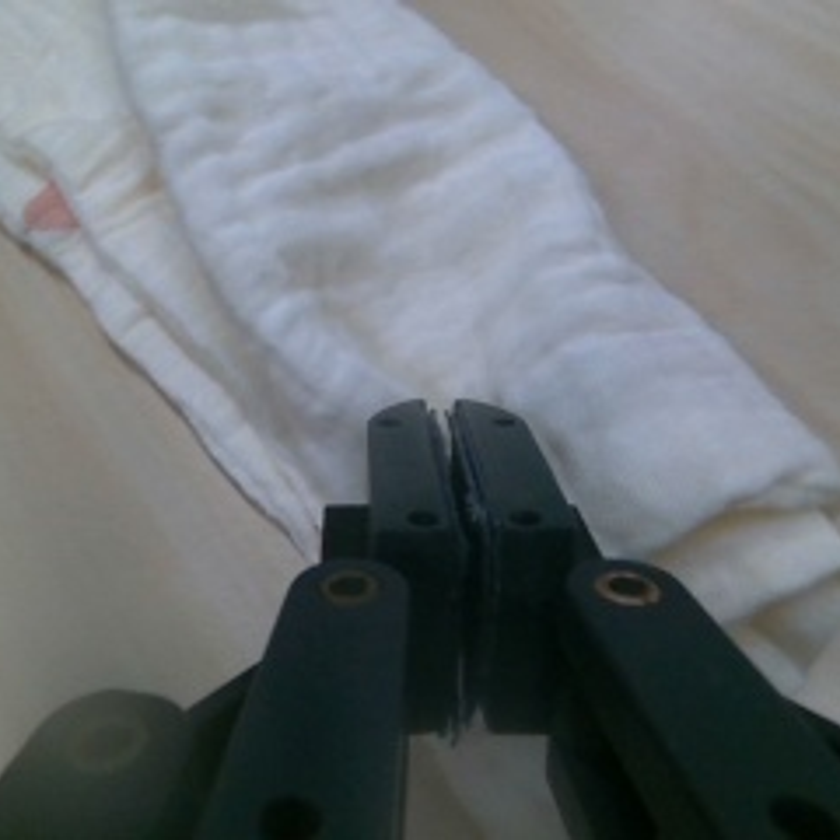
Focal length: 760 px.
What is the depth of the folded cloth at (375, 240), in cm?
14.0
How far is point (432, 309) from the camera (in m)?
0.122
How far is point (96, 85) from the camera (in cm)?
17.2
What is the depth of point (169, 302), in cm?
13.5
